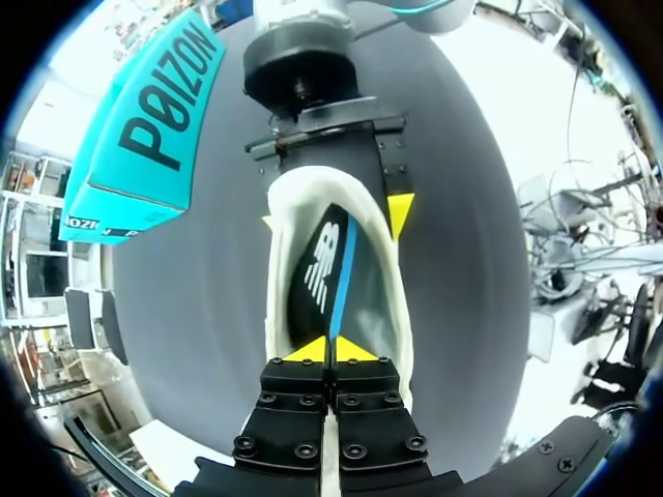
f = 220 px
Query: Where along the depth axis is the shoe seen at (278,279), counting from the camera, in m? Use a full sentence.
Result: Judging by eye, the shoe seen at (278,279) is 0.130 metres from the camera.
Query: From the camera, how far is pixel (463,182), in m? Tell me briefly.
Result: Along the camera's viewing axis, pixel (463,182) is 0.184 metres out.
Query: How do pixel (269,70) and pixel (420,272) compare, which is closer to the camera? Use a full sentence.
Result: In the comparison between pixel (269,70) and pixel (420,272), the closer to the camera is pixel (269,70).
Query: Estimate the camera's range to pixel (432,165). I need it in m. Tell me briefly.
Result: Measured from the camera, pixel (432,165) is 0.191 metres away.
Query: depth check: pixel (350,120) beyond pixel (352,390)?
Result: Yes.
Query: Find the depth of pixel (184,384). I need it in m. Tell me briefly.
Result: Pixel (184,384) lies at roughly 0.238 metres from the camera.
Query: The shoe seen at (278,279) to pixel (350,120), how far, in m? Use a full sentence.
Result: The estimated distance from pixel (350,120) to the shoe seen at (278,279) is 0.120 metres.
